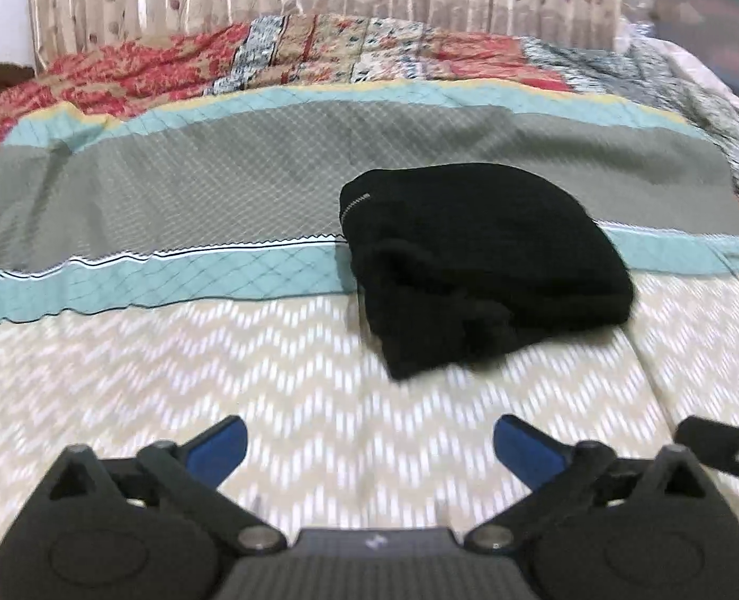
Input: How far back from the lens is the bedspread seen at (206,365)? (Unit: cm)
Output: 27.9 cm
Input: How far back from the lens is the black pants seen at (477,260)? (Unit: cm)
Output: 27.5 cm
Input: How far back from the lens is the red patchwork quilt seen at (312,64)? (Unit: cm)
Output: 67.6 cm
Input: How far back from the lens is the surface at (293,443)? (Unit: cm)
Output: 23.3 cm
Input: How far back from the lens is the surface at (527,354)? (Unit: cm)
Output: 27.8 cm
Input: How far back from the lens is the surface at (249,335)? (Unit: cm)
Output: 30.3 cm
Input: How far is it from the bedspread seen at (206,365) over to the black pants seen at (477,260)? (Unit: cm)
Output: 21.6 cm
